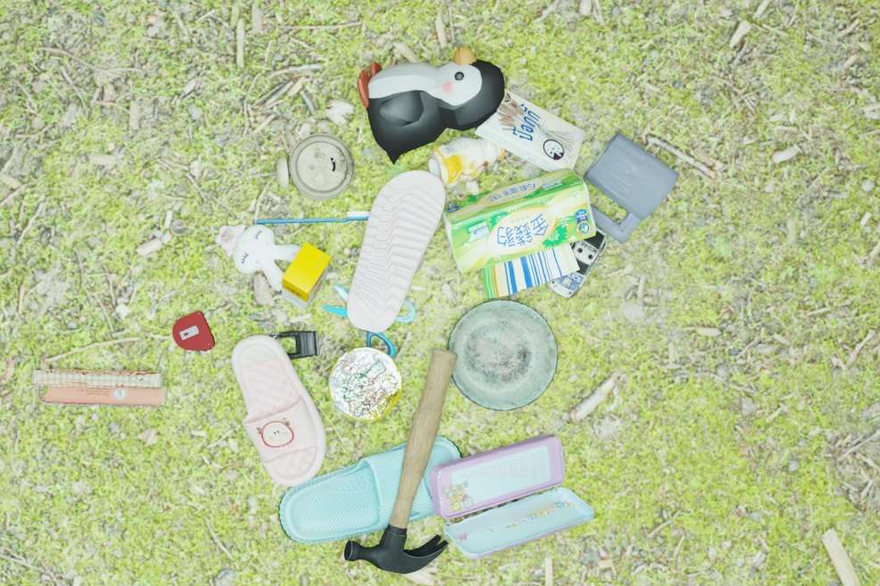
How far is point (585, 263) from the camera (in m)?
1.149
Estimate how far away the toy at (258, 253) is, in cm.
116.3
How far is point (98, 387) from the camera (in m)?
1.117
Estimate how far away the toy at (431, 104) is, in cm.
111.4
